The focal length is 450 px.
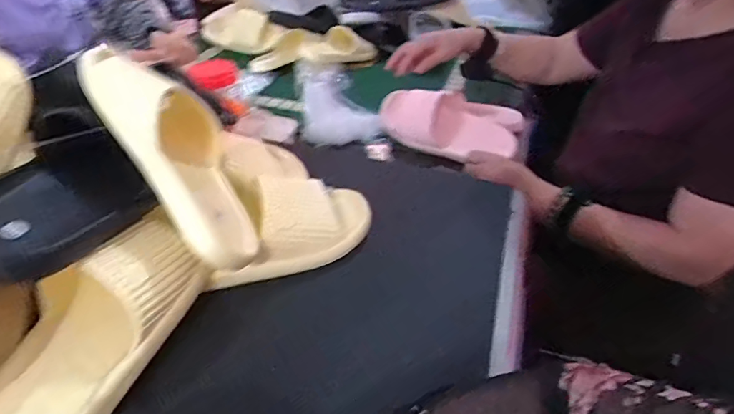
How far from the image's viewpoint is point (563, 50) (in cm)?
95.5

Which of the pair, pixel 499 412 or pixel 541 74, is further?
pixel 541 74

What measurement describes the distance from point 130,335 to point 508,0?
2016 mm

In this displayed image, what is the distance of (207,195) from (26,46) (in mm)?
923

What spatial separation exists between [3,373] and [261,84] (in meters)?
0.885

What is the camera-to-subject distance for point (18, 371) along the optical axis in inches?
12.98

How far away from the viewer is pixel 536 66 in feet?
3.373

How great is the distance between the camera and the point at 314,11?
4.360 feet

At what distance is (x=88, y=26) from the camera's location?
1.148 m

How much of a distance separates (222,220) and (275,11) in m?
1.099

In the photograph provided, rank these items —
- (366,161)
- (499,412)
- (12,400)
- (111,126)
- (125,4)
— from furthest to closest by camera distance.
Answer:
(125,4) > (366,161) > (111,126) > (12,400) > (499,412)

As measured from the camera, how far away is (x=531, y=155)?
0.933m

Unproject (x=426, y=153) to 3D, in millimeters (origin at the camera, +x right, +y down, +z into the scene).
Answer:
(114, -102, 857)

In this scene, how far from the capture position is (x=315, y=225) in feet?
1.510

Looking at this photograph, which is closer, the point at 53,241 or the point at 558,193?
the point at 53,241

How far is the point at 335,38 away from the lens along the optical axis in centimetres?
120.5

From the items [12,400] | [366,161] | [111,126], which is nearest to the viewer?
[12,400]

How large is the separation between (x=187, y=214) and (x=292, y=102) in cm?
71.2

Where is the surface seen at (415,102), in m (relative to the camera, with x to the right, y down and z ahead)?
(0.092, -0.199, 0.858)

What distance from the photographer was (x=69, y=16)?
1113 millimetres

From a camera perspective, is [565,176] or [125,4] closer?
[565,176]

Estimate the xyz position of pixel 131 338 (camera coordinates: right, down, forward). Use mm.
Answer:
(-180, 100, 343)

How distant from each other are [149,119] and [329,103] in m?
0.610
